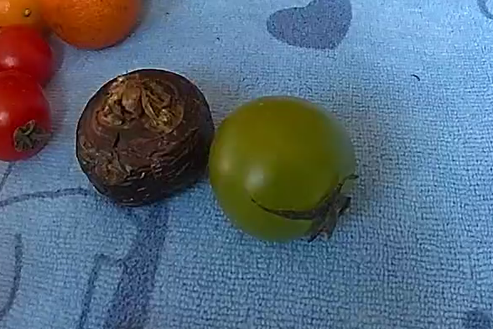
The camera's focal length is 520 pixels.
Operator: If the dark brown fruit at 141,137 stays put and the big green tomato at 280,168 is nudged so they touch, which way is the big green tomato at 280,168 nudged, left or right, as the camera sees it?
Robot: left
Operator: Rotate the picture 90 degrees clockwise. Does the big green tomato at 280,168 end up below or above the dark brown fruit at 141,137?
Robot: below
